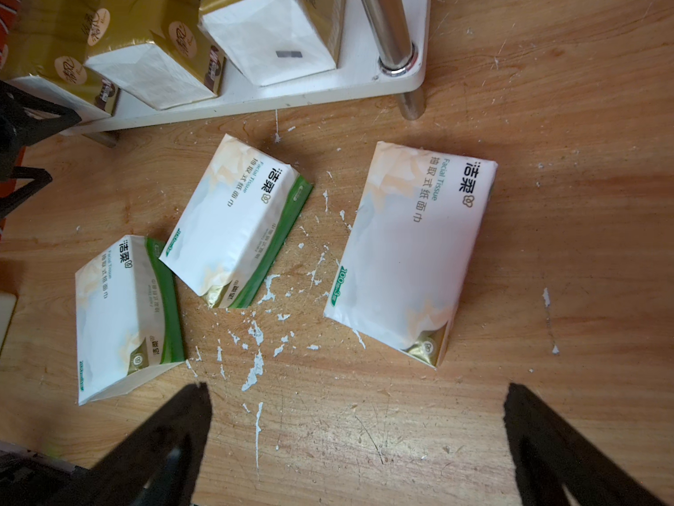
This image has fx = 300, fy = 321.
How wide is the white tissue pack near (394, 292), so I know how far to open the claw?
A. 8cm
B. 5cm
A.

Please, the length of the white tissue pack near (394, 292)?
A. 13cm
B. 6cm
A.

